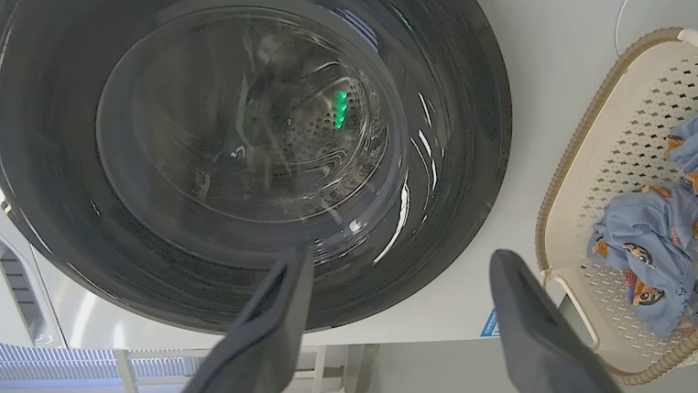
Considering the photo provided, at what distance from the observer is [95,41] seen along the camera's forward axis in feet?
1.26

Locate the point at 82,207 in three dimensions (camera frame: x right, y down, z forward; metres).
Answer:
(-0.256, 0.010, 0.461)

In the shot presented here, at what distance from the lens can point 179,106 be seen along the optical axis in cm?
45.7

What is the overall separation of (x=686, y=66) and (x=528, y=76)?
137 millimetres

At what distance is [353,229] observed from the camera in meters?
0.53

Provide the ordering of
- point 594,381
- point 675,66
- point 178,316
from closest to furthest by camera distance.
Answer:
point 594,381
point 675,66
point 178,316

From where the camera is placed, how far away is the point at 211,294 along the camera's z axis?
1.755 ft

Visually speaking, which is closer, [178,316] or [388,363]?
[178,316]

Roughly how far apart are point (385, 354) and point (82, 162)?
139.0cm

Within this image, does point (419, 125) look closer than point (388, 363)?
Yes

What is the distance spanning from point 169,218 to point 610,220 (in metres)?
0.46

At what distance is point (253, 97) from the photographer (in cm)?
46.4

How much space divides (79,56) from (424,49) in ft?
0.93

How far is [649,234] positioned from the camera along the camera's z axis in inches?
15.96

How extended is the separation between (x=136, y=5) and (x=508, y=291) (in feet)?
1.25

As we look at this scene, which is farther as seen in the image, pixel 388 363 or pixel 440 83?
pixel 388 363

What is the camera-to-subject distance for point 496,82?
0.39m

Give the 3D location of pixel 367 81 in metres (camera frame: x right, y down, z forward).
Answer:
(0.019, -0.113, 0.444)

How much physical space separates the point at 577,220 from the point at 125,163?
486mm

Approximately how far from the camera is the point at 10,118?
396 millimetres

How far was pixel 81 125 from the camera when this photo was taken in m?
0.43

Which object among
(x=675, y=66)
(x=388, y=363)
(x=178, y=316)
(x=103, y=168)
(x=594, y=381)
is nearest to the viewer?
(x=594, y=381)

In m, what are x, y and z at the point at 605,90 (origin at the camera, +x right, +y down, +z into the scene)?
(0.244, -0.101, 0.413)
